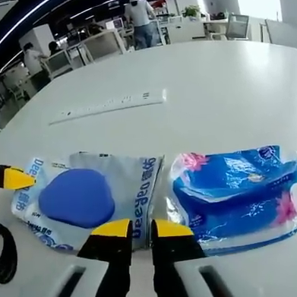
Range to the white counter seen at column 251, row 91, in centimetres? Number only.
25.4

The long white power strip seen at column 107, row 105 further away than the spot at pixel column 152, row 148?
yes

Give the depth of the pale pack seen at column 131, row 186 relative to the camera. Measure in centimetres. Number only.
16.1

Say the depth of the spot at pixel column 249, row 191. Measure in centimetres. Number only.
11.1

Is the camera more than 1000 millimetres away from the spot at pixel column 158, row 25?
yes

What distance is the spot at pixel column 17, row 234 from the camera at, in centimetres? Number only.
14.8

